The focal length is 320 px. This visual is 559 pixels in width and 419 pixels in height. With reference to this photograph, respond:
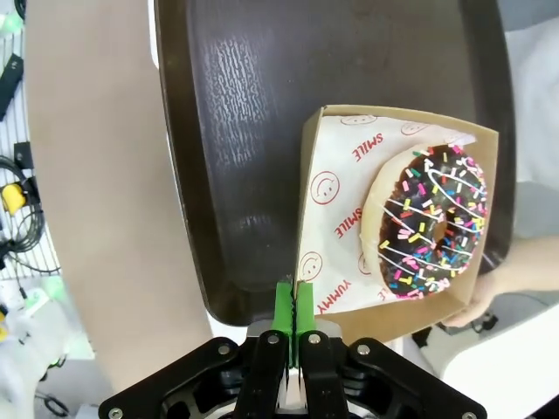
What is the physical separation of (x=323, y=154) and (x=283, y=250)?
134 millimetres

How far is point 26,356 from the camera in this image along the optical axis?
0.433 meters

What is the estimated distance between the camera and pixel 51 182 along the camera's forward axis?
412 millimetres

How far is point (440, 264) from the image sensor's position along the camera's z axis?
15.8 centimetres

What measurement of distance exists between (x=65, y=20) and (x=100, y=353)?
593 millimetres

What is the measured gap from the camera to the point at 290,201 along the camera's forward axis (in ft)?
0.844

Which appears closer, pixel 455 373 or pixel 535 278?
pixel 535 278

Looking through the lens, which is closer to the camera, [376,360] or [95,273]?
[376,360]

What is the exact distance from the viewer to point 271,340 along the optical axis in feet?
0.347

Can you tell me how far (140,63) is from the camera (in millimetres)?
386

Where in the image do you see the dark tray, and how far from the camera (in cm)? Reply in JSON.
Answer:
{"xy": [237, 131], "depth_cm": 23.7}

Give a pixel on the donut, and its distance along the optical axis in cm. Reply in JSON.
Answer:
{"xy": [430, 223], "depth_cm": 14.8}

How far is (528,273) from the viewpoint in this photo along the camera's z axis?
285 mm

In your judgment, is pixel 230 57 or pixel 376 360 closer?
pixel 376 360

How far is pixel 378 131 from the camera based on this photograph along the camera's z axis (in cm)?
15.0

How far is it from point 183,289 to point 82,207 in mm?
210

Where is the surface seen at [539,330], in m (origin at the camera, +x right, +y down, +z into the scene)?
(0.748, 0.326, 0.651)

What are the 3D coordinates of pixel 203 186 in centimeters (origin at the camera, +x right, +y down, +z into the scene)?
(-5.9, -2.4, 23.7)

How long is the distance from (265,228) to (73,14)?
46.3 cm
